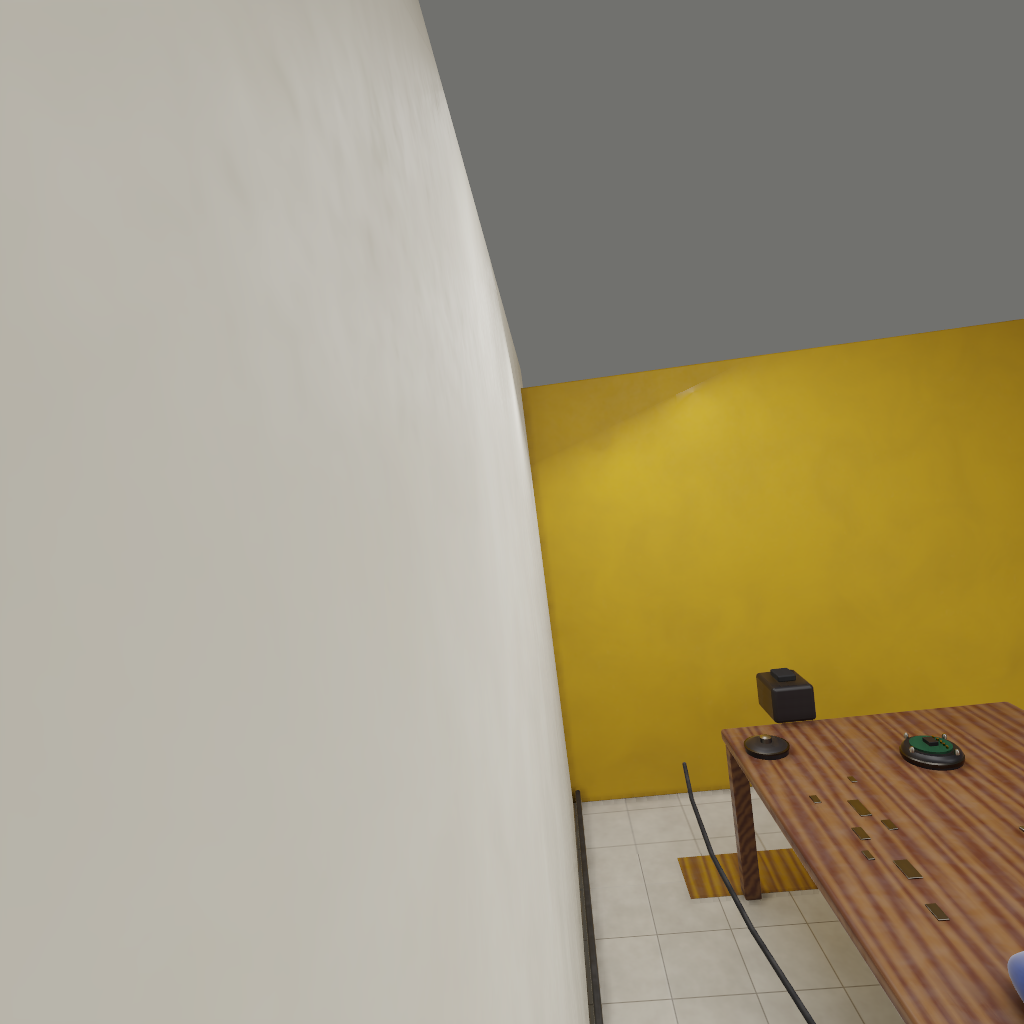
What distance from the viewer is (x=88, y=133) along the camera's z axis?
14.0 cm

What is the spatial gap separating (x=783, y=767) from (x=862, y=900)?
0.70m

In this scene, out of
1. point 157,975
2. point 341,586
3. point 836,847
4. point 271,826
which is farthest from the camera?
point 836,847

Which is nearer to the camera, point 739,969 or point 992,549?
point 739,969

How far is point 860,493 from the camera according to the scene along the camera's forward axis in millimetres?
3296

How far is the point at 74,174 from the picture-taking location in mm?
133

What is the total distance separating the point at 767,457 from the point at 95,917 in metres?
3.54

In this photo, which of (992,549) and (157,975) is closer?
(157,975)

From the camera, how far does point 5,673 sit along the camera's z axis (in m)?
0.10

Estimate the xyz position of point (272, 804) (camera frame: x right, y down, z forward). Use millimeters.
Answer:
(-72, 88, 184)

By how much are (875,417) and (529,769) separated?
308.6 cm

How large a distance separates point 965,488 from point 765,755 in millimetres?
2026

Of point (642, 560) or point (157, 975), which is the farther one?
point (642, 560)

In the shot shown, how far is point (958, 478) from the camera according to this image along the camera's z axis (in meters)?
3.26

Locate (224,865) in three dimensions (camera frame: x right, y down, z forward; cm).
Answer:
(-7.4, 9.1, 15.6)

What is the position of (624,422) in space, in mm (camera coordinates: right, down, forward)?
(619, -492, 3342)

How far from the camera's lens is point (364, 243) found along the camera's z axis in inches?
14.77

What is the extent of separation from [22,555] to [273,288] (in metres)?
0.15

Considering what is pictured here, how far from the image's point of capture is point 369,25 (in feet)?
1.55

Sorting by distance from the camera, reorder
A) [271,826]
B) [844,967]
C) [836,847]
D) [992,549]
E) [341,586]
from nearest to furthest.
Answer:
[271,826] < [341,586] < [836,847] < [844,967] < [992,549]

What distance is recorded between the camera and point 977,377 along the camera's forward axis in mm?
3217

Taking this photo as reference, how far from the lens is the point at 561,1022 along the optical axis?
1051 mm

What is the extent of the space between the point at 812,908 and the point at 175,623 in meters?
3.15
